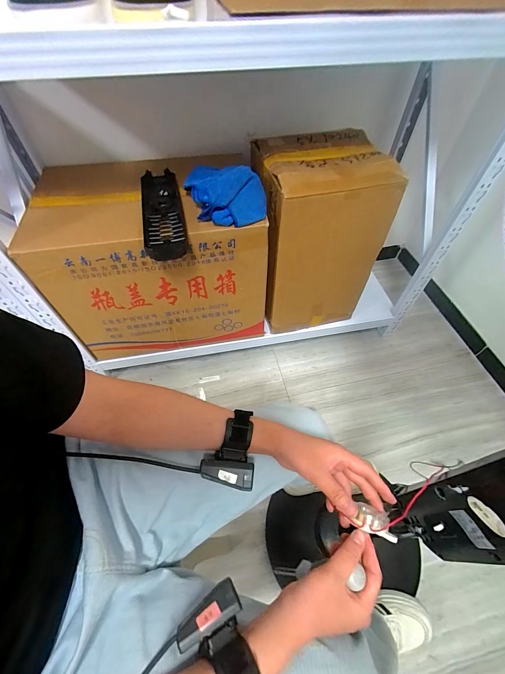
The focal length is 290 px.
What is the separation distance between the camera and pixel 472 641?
723 mm

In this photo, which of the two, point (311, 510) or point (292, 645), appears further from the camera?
point (311, 510)

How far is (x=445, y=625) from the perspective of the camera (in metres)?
0.736

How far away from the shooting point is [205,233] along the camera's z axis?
0.673m

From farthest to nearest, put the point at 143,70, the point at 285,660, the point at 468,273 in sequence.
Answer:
the point at 468,273 > the point at 143,70 > the point at 285,660

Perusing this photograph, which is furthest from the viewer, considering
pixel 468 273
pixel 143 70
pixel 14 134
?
pixel 468 273

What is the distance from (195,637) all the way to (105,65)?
726 millimetres

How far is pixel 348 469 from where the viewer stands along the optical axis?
37.7cm

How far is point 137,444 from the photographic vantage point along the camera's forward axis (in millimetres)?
361

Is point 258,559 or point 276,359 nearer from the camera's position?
point 258,559

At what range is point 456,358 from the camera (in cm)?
120.2

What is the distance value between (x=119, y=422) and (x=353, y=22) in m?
0.667

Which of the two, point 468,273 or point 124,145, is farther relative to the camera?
point 468,273

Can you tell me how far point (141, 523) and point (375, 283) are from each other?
1106 mm

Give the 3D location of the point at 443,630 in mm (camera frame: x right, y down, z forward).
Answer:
(480, 735, 730)

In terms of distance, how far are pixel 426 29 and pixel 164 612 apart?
88.0 cm

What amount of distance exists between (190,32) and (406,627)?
46.67 inches

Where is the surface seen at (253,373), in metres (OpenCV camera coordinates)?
(0.002, 0.146, 1.150)

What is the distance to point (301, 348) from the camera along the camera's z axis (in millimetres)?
1202

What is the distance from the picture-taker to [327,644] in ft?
1.068

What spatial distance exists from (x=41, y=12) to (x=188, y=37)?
14.31 inches

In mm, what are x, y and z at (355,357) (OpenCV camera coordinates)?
(422, 85, 1190)

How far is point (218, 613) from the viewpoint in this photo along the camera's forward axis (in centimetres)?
30.4
